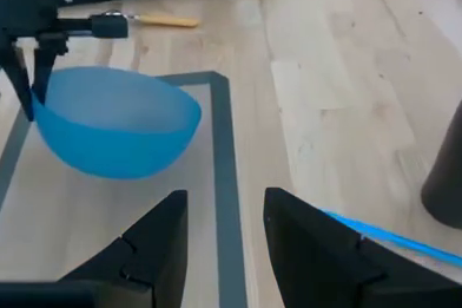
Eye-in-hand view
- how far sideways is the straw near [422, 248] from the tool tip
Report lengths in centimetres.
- Right by 19.8 centimetres
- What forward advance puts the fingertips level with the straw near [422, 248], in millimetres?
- 186 millimetres
